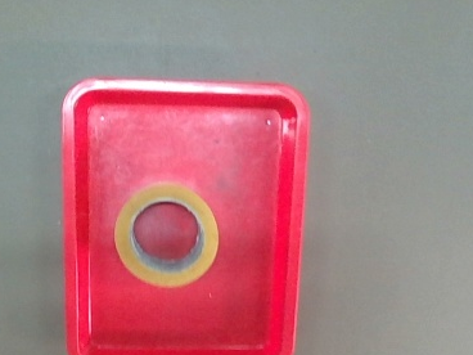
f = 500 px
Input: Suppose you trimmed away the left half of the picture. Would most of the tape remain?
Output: no
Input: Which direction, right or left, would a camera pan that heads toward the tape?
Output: left
